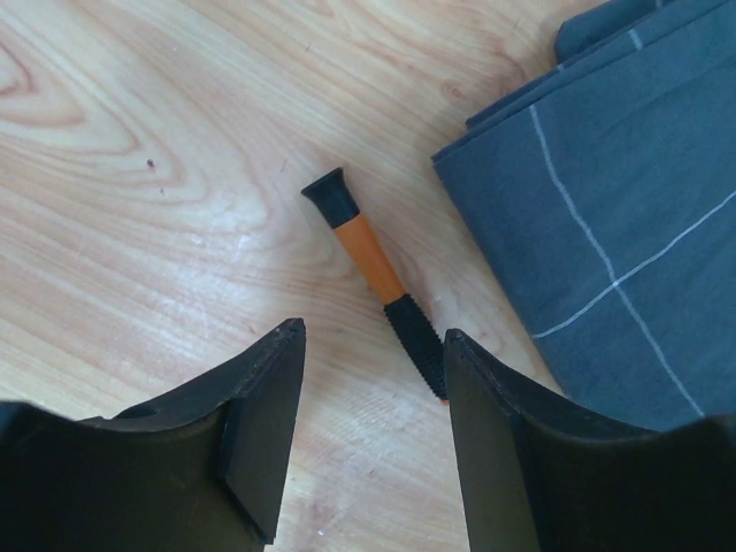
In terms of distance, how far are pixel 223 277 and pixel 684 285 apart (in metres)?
0.160

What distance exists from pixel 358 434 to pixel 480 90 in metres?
0.135

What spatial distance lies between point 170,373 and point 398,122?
0.122 m

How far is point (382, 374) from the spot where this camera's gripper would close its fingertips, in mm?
28

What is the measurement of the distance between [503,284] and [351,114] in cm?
7.7

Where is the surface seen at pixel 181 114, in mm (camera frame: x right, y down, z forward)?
(-65, -55, 149)

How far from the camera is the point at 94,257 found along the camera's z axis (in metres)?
0.154

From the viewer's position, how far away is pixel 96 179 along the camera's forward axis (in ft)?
0.492

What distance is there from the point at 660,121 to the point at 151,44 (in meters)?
0.167

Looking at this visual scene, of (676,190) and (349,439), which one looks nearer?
(676,190)

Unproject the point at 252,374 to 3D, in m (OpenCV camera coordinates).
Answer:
(-0.027, 0.021, 0.098)

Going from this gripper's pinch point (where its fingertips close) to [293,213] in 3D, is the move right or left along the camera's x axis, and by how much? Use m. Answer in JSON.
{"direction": "left", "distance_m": 0.028}

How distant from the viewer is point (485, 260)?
15.1 centimetres

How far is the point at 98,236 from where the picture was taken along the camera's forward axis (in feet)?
0.502

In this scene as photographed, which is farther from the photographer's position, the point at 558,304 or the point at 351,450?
the point at 351,450

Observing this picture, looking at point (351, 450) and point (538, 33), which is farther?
point (351, 450)

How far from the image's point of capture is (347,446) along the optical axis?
175mm

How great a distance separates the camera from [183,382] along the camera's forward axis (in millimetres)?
164

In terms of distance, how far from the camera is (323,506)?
0.178m

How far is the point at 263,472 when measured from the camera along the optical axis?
0.322 ft

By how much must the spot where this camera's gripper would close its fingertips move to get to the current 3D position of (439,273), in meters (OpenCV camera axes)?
(0.025, -0.021, 0.017)

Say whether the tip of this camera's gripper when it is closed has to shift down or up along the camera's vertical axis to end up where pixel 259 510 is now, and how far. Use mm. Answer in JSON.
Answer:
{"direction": "down", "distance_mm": 30}

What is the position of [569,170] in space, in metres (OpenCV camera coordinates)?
(0.062, -0.035, 0.143)

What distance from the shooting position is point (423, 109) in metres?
0.156

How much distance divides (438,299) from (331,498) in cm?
9.0
